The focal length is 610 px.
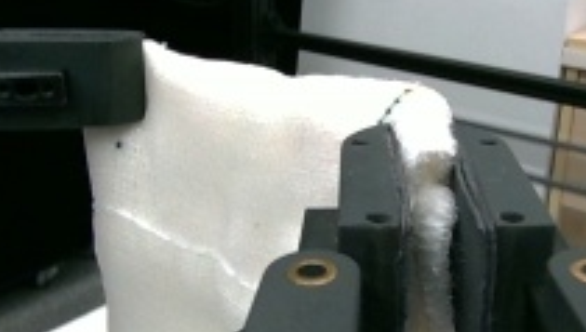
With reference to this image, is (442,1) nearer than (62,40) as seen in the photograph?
No

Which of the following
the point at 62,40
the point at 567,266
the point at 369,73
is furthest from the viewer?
the point at 369,73

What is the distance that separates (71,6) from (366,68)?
75.9 cm

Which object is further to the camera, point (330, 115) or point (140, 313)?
point (140, 313)

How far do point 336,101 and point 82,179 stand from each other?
170.2 centimetres

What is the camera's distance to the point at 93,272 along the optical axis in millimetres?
1862

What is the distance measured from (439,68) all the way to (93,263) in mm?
1230

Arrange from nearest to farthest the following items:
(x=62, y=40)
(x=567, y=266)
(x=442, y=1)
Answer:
1. (x=567, y=266)
2. (x=62, y=40)
3. (x=442, y=1)

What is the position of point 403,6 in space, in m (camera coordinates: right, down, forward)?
(0.296, -0.423, 1.573)

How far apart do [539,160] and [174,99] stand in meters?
1.42

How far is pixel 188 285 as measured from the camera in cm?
17.5

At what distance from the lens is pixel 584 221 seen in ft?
5.51

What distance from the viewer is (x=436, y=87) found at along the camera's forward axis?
1.57m

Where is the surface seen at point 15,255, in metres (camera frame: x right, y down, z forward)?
(-0.710, 0.229, 1.680)

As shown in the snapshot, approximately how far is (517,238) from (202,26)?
164.8cm

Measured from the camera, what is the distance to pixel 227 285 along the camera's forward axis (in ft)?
0.55

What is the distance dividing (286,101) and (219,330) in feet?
0.22

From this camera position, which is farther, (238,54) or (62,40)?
(238,54)

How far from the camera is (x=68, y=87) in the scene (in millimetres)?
165

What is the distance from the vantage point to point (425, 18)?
1.53 metres

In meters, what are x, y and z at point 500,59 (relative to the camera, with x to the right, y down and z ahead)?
(0.507, -0.258, 1.415)

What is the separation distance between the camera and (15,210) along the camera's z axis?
1643 mm

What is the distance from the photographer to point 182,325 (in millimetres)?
181
